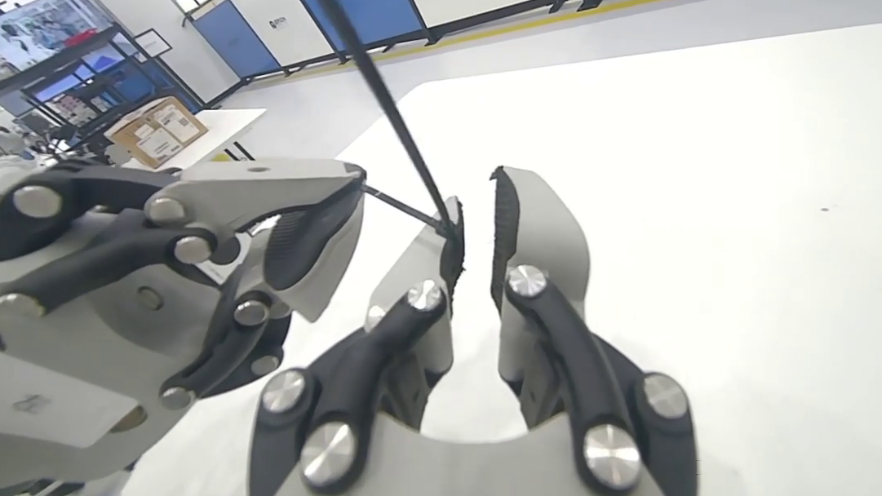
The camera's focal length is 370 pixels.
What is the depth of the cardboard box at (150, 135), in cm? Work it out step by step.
Actual size ≈ 22.8 cm
Edge pixels: (128, 151), (186, 109)
Size in the image = √((186 - 128)² + (151 - 109)²) = 72 px
Depth = focal length × actual size / size in the image = 370 × 22.8 / 72 = 117.2 cm
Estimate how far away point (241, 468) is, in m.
0.240
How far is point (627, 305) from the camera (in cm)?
22.4
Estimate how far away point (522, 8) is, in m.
2.486
